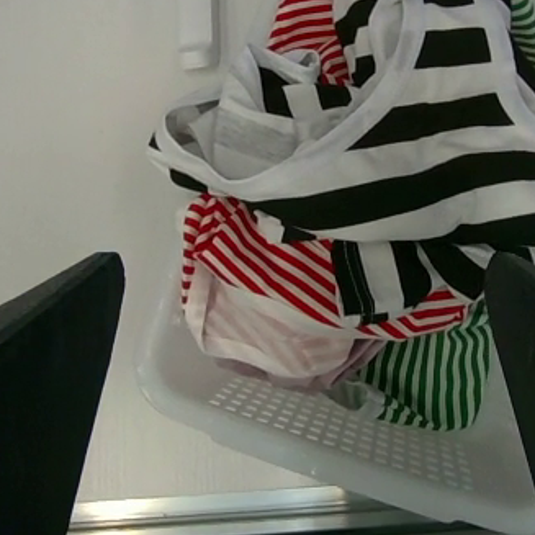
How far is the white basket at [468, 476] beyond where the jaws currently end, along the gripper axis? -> Roughly 1.1 in ahead of the tips.
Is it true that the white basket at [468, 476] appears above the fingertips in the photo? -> No.
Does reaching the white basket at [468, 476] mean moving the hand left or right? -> Right, as far as I can tell.
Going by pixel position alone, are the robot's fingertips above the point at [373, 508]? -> Yes.
